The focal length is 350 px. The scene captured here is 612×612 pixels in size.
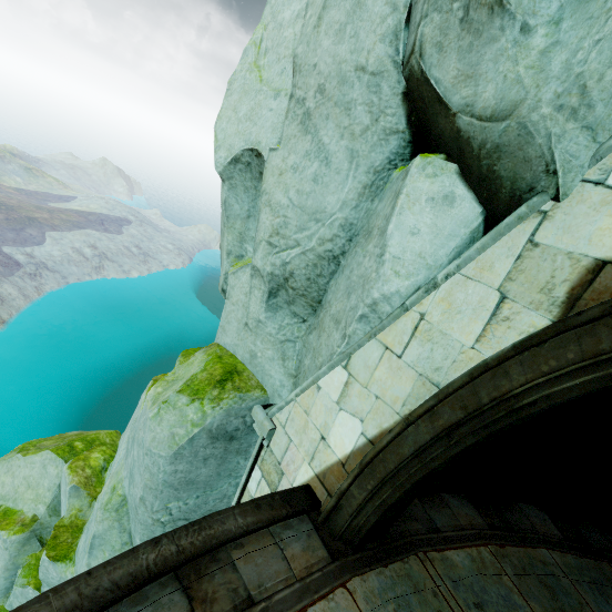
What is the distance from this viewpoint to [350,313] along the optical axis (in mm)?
3450

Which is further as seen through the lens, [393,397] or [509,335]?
[393,397]

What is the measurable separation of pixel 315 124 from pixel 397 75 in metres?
1.02

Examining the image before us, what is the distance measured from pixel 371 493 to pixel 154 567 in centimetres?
179

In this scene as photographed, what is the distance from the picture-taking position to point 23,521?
8.79 m

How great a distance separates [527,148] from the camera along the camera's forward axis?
7.42ft

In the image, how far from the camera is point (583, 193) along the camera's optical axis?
7.07 ft

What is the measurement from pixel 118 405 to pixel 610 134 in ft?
120

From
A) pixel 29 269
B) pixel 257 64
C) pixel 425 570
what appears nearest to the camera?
pixel 425 570

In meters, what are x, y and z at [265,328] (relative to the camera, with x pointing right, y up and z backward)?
(-0.59, -0.35, -5.20)

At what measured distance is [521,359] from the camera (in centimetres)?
226

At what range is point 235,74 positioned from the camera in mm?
6026

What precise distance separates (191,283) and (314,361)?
177 ft

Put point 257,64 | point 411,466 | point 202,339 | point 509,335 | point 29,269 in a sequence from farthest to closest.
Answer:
point 202,339, point 29,269, point 257,64, point 411,466, point 509,335

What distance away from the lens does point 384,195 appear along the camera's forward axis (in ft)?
11.7

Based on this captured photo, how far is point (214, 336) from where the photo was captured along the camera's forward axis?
45605 mm

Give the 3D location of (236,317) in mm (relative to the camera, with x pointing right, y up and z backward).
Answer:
(-1121, -202, -5740)

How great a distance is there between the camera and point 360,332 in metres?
3.34

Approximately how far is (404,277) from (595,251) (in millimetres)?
1259

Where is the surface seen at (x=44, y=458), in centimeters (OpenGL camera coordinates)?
(-699, -410, -929)

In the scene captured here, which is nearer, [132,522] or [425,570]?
[425,570]

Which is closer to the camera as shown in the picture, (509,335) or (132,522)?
(509,335)

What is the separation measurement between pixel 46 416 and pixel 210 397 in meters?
25.2
